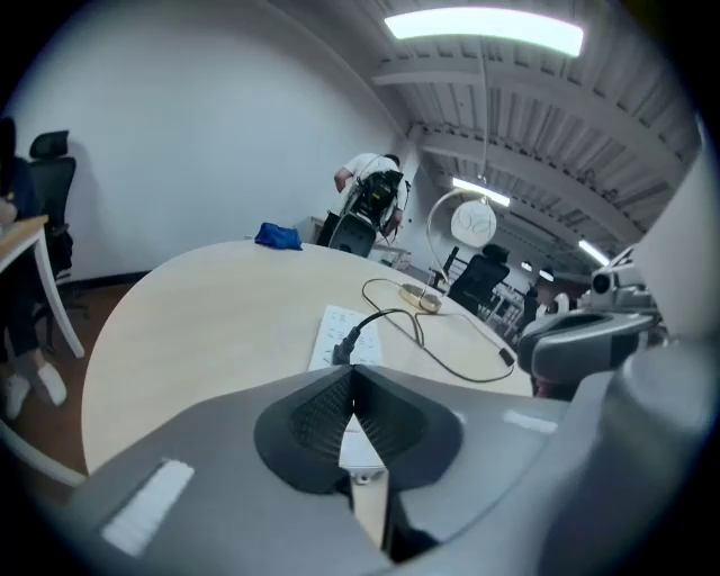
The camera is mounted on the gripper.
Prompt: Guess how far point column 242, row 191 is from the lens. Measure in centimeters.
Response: Point column 242, row 191 is at a depth of 117.8 cm.

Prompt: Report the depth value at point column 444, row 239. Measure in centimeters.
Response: From where the picture was taken, point column 444, row 239 is about 442.4 cm away.

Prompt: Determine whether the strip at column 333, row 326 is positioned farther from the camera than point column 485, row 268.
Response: No

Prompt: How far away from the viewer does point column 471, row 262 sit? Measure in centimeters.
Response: The estimated depth of point column 471, row 262 from the camera is 153.8 cm.

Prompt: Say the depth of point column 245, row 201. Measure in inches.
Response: In camera coordinates, point column 245, row 201 has a depth of 49.1 in.

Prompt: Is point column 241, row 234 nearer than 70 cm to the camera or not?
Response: No

